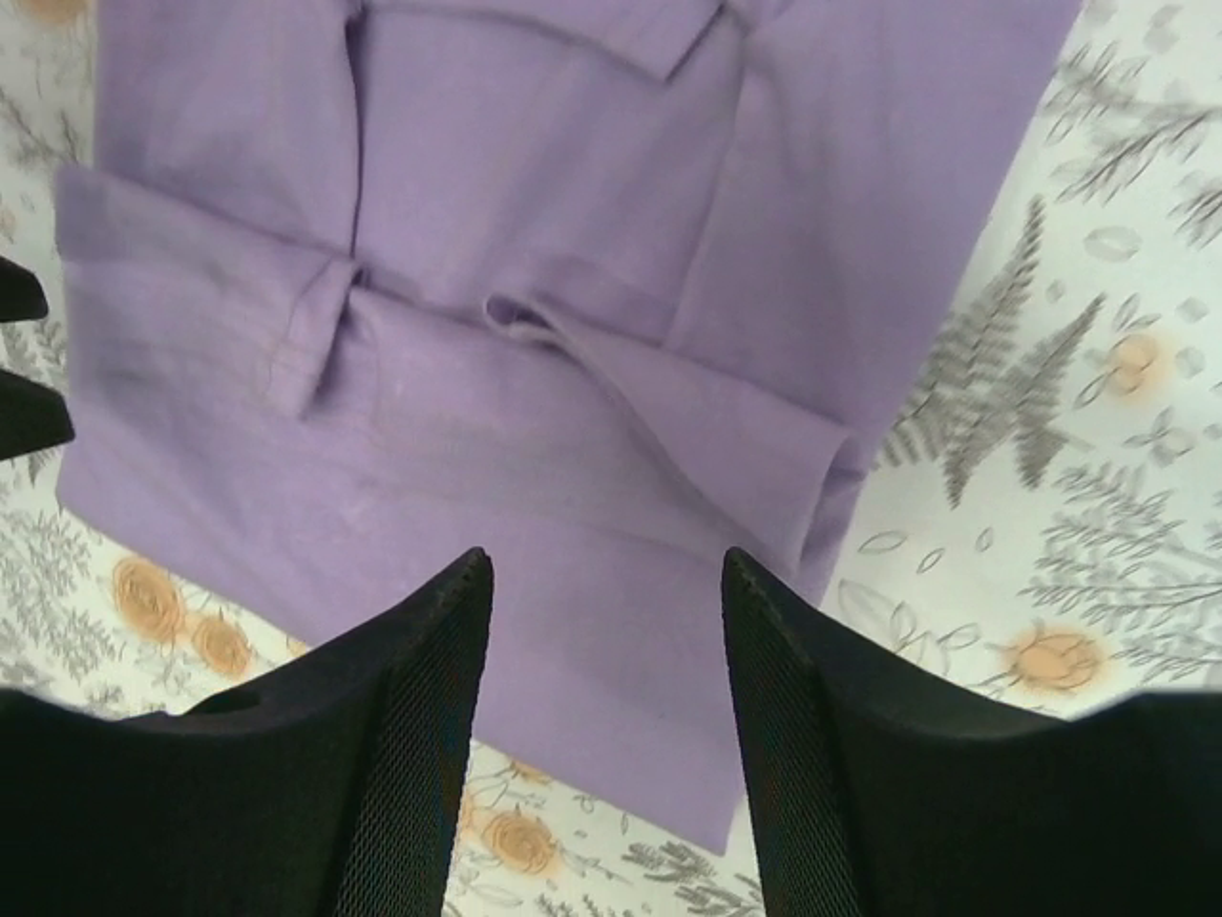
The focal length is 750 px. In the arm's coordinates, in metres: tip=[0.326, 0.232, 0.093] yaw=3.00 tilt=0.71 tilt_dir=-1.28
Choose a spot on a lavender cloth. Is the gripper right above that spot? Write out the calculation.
Lavender cloth: at (569, 287)
Where the gripper would land: (683, 486)
Error right in the image ≈ -0.040 m
Error up in the image ≈ 0.053 m
Image right, in the arm's axes = (cos(yaw), sin(yaw)) = (cos(3.00), sin(3.00)) = (-0.990, 0.141)
Image up, in the arm's axes = (-sin(yaw), cos(yaw)) = (-0.141, -0.990)
Move = error right * image right + error up * image up = -0.040 * (-0.990, 0.141) + 0.053 * (-0.141, -0.990) = (0.032, -0.058) m
Target = tip + move = (0.326, 0.232) + (0.032, -0.058) = (0.358, 0.174) m
Length of the move = sqrt(0.032^2 + (-0.058)^2) = 0.066 m
Lined up (within 0.02 m)? 0.066 >= 0.02, so no
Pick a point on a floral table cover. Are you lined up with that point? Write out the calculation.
Floral table cover: at (1033, 549)
Where the gripper would land: (683, 486)
Error right in the image ≈ 0.091 m
Error up in the image ≈ -0.014 m
Image right, in the arm's axes = (cos(yaw), sin(yaw)) = (cos(3.00), sin(3.00)) = (-0.990, 0.141)
Image up, in the arm's axes = (-sin(yaw), cos(yaw)) = (-0.141, -0.990)
Move = error right * image right + error up * image up = 0.091 * (-0.990, 0.141) + (-0.014) * (-0.141, -0.990) = (-0.088, 0.027) m
Target = tip + move = (0.326, 0.232) + (-0.088, 0.027) = (0.238, 0.259) m
Length of the move = sqrt((-0.088)^2 + 0.027^2) = 0.092 m
Lined up (within 0.02 m)? 0.092 >= 0.02, so no
